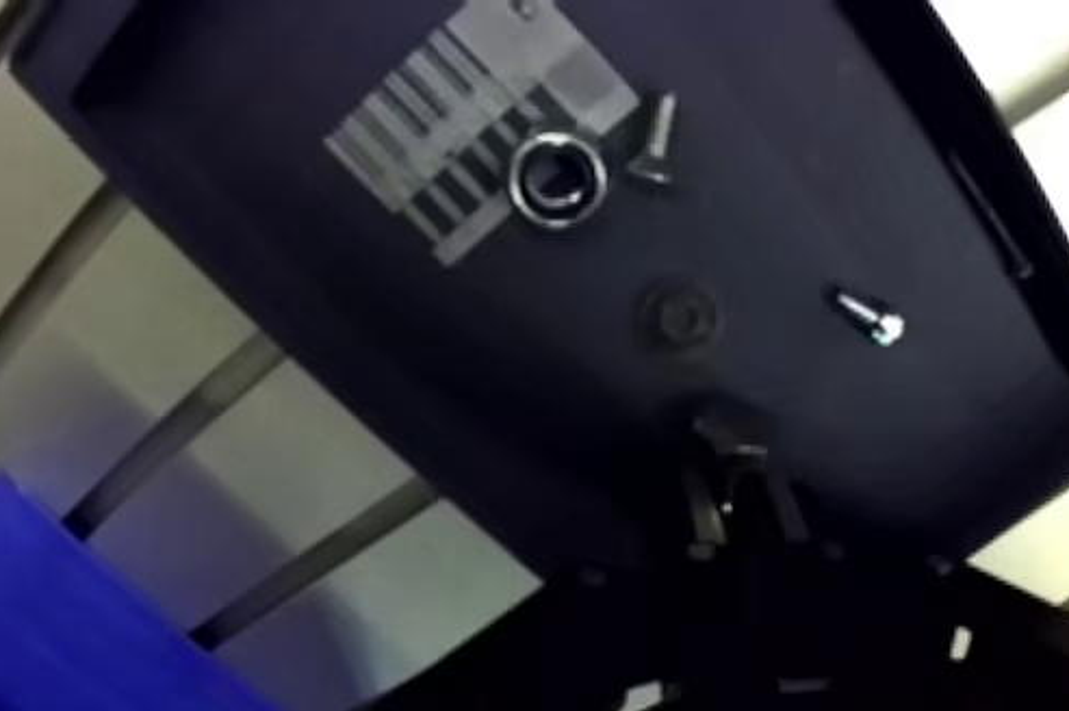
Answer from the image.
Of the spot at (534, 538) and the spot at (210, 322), the spot at (534, 538) is higher.
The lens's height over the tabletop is 0.164 m.
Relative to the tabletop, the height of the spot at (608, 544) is 0.016 m.
